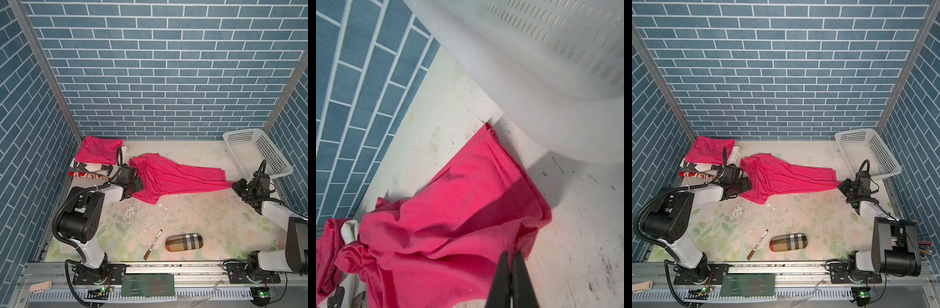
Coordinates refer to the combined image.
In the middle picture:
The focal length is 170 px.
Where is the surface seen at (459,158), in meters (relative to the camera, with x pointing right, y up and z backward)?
(-0.012, -0.006, -0.252)

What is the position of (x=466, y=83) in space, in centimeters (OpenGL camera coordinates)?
(-0.2, 10.2, -28.0)

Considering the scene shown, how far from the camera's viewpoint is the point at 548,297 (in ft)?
0.442

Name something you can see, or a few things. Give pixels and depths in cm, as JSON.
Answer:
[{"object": "white perforated basket", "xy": [606, 53], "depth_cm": 12.2}]

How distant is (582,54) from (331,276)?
2.343ft

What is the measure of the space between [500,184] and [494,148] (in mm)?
39

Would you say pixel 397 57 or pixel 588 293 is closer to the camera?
pixel 588 293

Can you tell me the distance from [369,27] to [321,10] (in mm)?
57

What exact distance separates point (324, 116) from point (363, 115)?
0.068 metres

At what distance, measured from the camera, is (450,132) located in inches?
11.66

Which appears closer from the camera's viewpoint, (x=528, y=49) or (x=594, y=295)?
(x=594, y=295)

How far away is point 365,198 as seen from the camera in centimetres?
67.0

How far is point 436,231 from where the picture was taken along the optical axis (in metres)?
0.260

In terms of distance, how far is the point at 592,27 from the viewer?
0.132 meters

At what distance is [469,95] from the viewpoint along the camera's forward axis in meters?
0.269

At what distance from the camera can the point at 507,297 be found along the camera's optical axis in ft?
0.198

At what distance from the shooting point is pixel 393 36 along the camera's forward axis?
0.379m
